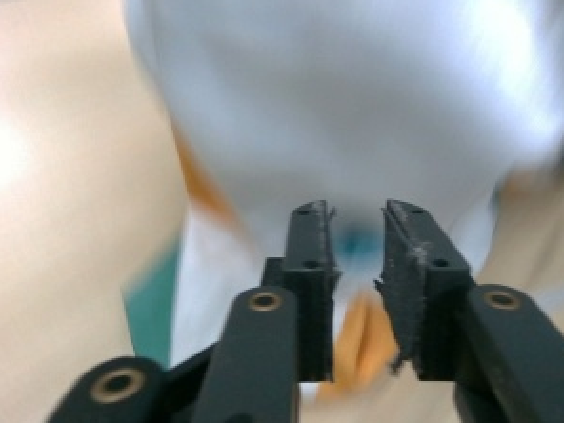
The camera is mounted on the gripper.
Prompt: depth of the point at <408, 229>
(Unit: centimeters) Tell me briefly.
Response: The point at <408, 229> appears at a camera distance of 8.9 cm.

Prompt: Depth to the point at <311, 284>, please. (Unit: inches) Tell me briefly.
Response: The distance between the lens and the point at <311, 284> is 3.0 in.

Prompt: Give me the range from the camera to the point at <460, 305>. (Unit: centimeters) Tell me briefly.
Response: The point at <460, 305> appears at a camera distance of 7.2 cm.

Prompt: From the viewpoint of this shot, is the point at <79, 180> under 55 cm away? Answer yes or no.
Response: yes

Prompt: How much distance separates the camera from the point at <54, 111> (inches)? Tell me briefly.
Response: The point at <54, 111> appears at a camera distance of 12.0 in.

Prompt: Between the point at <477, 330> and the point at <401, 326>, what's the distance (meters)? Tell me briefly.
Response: Between the point at <477, 330> and the point at <401, 326>, the distance is 0.027 m.

